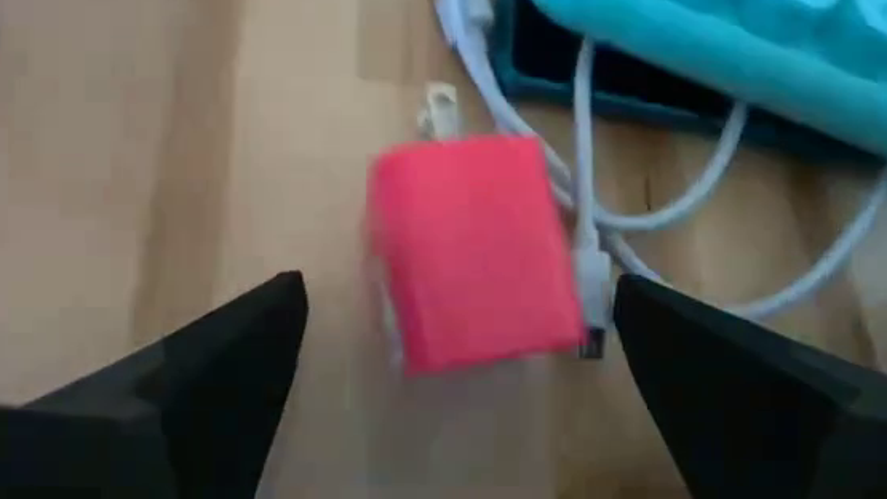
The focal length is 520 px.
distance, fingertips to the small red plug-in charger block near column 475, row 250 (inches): 0.7
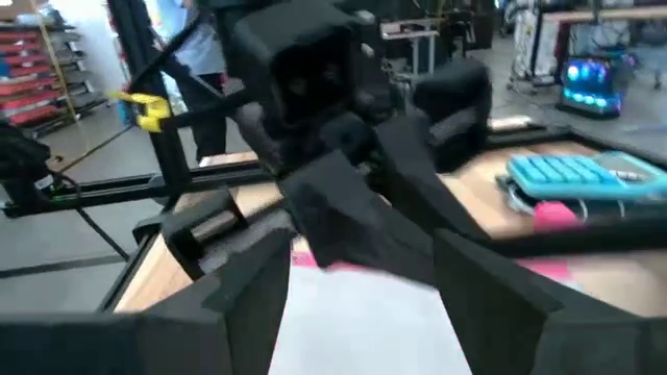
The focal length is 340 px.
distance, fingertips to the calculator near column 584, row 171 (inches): 17.4
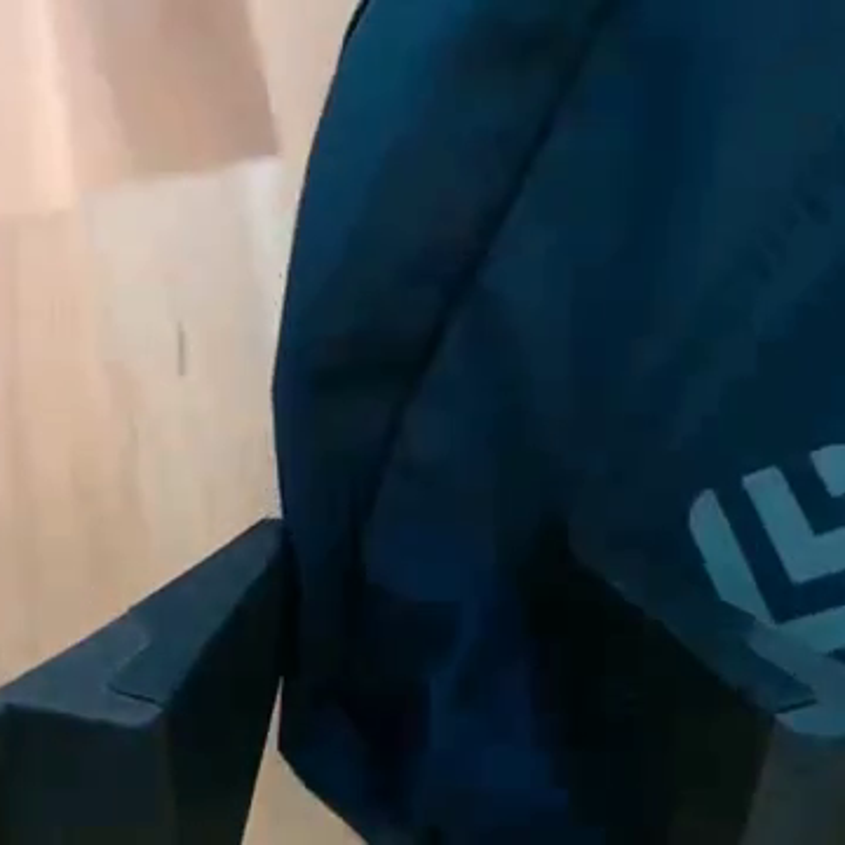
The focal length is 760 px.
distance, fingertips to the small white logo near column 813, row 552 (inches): 2.3
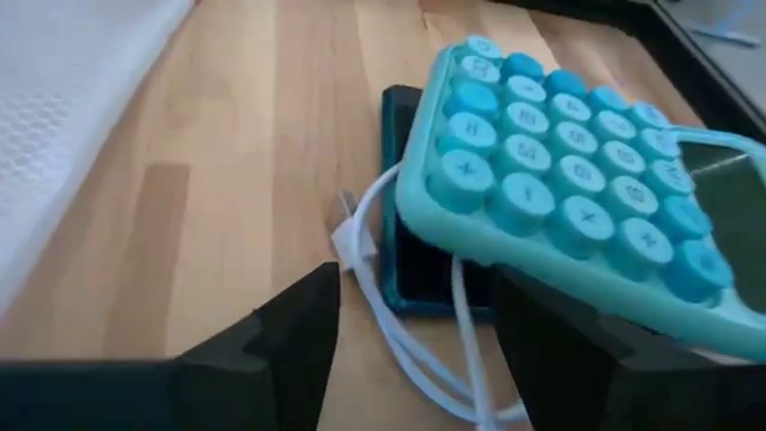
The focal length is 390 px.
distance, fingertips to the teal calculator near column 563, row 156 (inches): 2.8
